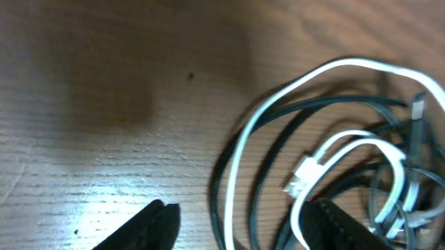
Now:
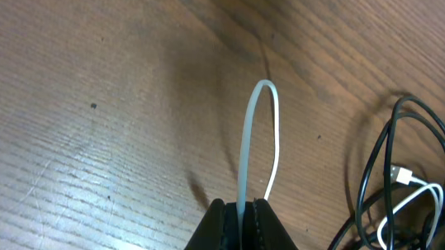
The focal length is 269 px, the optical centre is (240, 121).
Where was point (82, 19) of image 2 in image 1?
out of view
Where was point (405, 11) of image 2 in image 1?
out of view
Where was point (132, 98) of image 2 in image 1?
out of view
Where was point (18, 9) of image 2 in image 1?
out of view
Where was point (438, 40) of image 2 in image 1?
out of view
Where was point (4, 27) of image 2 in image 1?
out of view
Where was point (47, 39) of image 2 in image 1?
out of view
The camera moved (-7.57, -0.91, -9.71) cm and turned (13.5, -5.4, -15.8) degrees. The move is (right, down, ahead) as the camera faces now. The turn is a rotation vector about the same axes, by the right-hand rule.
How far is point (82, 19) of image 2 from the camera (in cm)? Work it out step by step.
Match in image 1: out of view, so can't triangulate
Depth ≈ 17.3 cm
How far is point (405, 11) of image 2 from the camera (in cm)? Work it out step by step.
Match in image 1: out of view, so can't triangulate
Depth ≈ 25.2 cm
